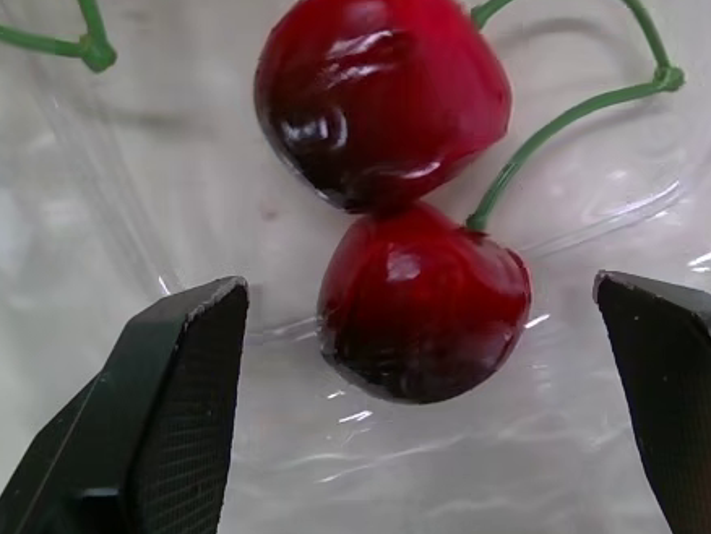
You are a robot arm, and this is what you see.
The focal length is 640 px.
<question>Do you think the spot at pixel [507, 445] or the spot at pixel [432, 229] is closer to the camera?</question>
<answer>The spot at pixel [432, 229]</answer>
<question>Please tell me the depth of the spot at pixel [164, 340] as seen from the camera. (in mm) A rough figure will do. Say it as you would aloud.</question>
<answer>Seventy-three millimetres</answer>
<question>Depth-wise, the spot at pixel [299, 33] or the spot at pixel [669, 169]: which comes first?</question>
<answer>The spot at pixel [299, 33]</answer>
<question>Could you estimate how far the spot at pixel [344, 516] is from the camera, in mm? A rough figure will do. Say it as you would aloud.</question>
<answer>One hundred twenty-two millimetres</answer>
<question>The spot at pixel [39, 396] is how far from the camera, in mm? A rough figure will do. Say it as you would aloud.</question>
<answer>One hundred thirteen millimetres</answer>
